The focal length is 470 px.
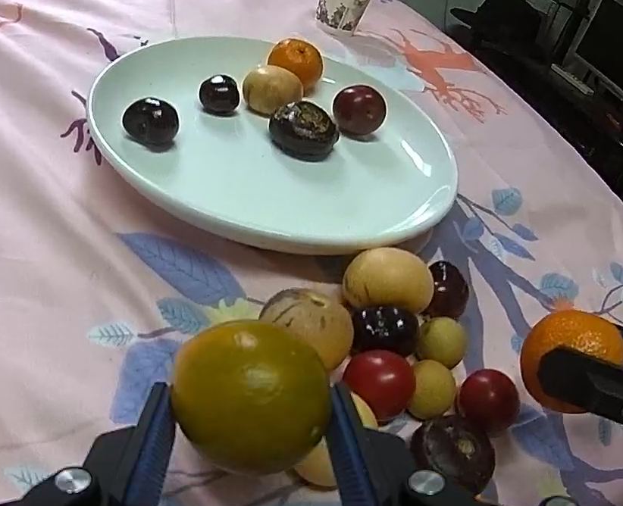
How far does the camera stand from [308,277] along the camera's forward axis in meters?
0.25

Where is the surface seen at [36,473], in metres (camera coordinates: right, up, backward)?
(-0.102, -0.084, -0.139)

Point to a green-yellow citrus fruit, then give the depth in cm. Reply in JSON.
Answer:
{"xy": [249, 407], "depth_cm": 9.8}

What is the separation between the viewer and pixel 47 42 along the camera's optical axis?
375 mm

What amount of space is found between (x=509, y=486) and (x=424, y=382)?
0.07 meters

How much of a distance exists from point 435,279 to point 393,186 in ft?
0.32

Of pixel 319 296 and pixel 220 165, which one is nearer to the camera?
pixel 319 296

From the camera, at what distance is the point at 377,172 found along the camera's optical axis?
33.4 cm

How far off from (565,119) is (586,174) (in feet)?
2.33

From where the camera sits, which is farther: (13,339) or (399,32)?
(399,32)

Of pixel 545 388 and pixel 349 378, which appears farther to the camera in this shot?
pixel 349 378

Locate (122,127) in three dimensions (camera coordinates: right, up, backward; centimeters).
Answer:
(-12.1, 8.4, -27.9)

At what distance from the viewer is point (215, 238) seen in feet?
0.83

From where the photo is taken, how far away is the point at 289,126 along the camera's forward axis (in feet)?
1.00

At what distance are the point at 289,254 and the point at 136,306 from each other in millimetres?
89

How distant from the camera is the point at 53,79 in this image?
318 mm

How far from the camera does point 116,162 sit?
0.726 ft

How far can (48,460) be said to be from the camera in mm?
144
